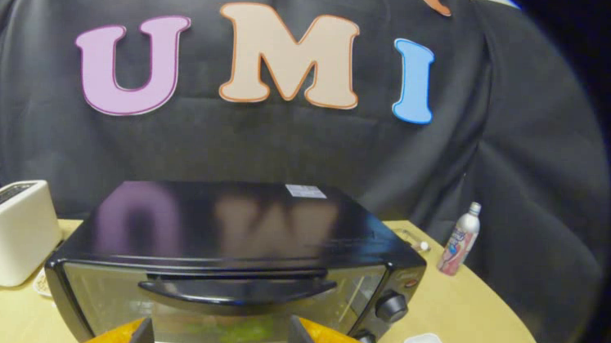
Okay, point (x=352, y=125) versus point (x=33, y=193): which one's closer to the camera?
point (x=33, y=193)
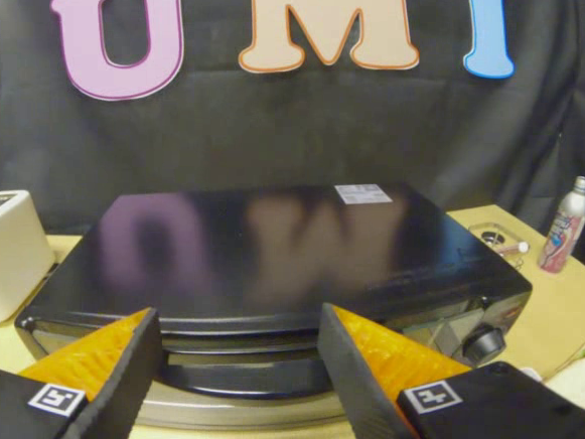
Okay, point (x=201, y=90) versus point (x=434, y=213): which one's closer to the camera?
point (x=434, y=213)
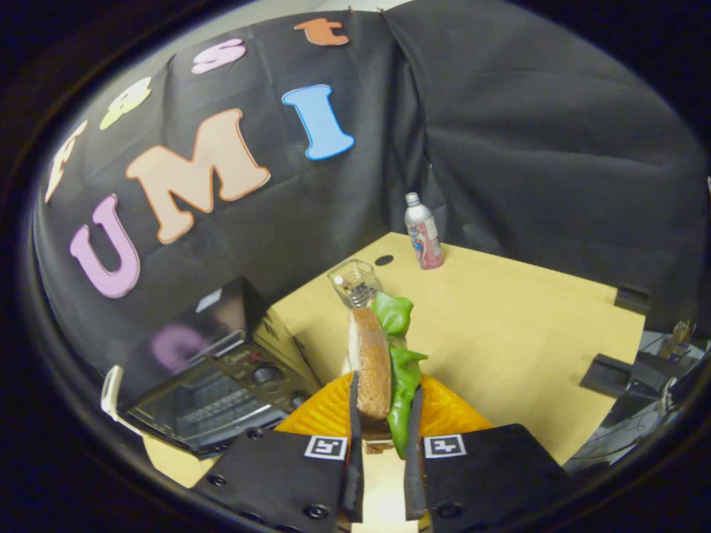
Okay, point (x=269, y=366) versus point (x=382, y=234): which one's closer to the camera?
point (x=269, y=366)
